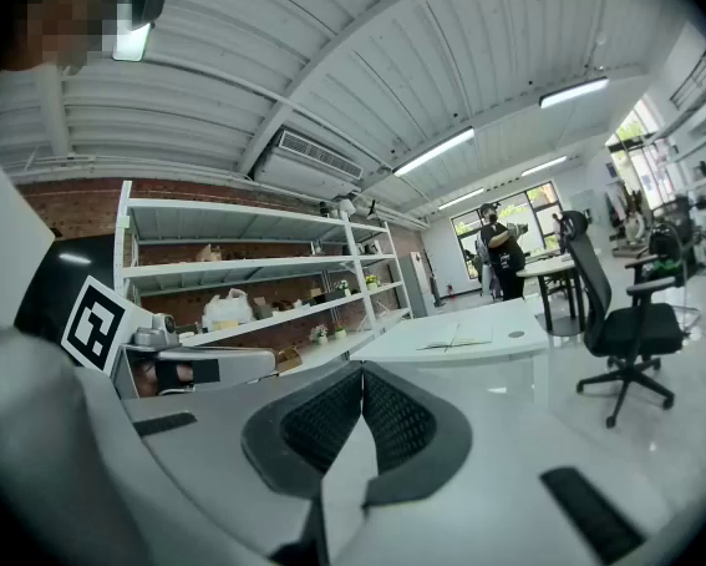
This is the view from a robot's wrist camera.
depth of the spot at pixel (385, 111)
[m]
1.66 m
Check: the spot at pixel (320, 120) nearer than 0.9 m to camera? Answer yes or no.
no
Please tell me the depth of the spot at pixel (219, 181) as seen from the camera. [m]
1.65 m
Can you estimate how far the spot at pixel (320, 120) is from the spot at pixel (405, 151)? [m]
1.60 m
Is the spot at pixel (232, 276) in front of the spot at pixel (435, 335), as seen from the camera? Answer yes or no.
no
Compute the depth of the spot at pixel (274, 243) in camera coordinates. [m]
2.08 m
